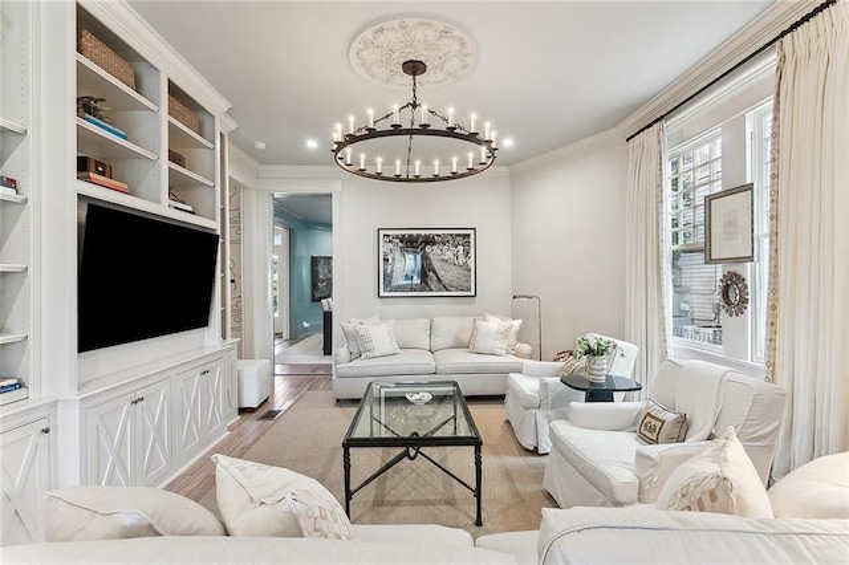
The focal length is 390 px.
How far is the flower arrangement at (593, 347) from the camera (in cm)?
296.1
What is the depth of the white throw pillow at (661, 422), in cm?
216.1
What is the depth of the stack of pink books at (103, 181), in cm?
232.2
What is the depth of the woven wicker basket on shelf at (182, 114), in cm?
311.9
